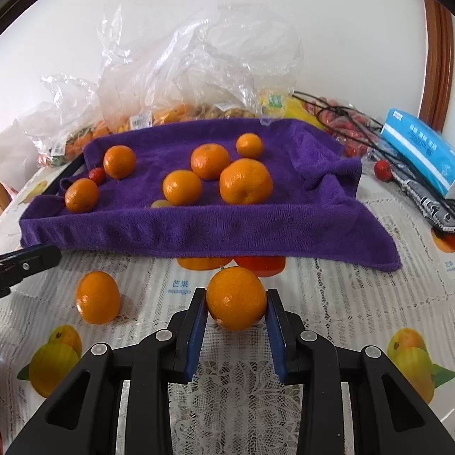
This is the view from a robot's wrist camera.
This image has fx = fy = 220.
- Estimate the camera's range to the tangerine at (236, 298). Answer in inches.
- The tangerine at (236, 298) sits about 4.0 in away.
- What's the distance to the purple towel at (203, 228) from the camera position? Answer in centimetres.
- Its depth is about 14.5 cm.
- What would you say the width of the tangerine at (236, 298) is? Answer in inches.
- The tangerine at (236, 298): about 1.2 in.
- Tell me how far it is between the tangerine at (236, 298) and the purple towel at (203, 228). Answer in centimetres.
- Around 6.1 cm, point to point.
